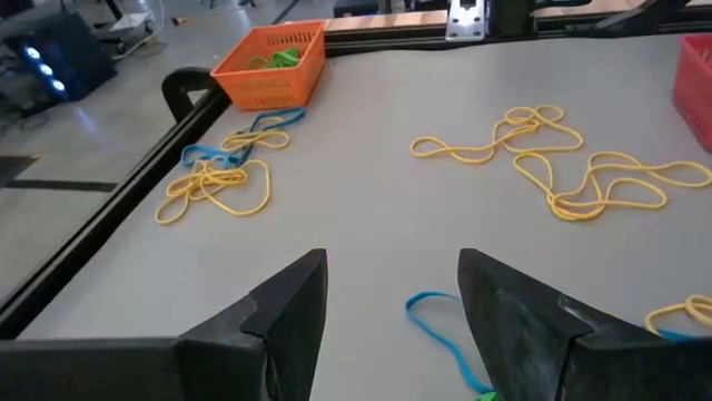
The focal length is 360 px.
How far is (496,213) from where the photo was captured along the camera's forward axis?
11.13 inches

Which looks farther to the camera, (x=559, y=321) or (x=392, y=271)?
(x=392, y=271)

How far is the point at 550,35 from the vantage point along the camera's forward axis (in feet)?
1.541

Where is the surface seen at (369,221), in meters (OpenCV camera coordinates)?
(0.009, 0.014, 0.297)

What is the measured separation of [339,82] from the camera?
47.9cm

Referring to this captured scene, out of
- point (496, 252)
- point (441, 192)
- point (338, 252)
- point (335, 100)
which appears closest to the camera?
point (496, 252)

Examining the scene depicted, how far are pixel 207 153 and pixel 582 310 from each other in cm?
39.5

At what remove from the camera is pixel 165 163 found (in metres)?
0.388

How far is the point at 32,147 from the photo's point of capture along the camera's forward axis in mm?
2389

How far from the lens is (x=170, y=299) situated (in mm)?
269

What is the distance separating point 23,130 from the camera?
2.597 meters

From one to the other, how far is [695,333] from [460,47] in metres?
0.413

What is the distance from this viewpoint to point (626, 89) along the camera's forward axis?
1.220 feet

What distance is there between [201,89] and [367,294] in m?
0.388

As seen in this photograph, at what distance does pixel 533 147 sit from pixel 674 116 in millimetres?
137

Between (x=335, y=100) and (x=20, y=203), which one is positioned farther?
(x=20, y=203)

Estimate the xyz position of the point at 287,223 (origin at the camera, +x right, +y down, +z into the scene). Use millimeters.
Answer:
(-62, 16, 310)
